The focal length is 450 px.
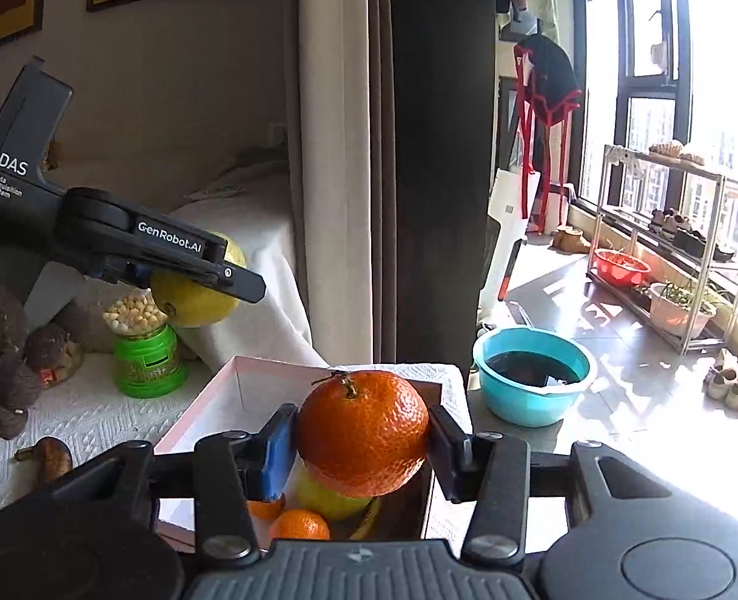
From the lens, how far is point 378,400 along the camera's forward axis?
0.384ft

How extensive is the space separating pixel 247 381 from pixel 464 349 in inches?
34.12

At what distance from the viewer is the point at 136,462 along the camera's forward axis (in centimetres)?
7.8

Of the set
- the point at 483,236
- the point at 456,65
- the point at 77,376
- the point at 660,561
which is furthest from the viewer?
the point at 483,236

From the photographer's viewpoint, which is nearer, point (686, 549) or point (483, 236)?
point (686, 549)

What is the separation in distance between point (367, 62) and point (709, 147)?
214.8 centimetres

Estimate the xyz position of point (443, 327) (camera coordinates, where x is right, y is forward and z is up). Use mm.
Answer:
(189, 1140, -70)

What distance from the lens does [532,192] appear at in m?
1.42

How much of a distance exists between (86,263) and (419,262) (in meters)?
0.88

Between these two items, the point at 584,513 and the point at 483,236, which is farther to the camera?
the point at 483,236

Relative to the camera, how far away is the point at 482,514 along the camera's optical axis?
0.07 m

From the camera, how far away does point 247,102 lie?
3.944ft

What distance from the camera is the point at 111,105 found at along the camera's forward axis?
1.14 m

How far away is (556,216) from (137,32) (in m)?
2.92

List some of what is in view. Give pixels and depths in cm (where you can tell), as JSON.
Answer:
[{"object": "blue basin", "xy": [534, 380]}, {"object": "pink box", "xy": [228, 390], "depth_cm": 39.9}, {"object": "green fruit", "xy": [322, 495]}, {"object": "green candy dispenser", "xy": [147, 350], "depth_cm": 44.3}, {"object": "brown banana", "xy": [50, 458], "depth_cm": 30.2}, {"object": "metal rack", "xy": [670, 256]}]

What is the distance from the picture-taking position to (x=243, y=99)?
3.929 ft

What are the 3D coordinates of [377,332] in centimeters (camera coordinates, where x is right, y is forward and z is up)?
(1.4, 72.1, -5.1)

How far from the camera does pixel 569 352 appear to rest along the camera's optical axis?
1343 mm
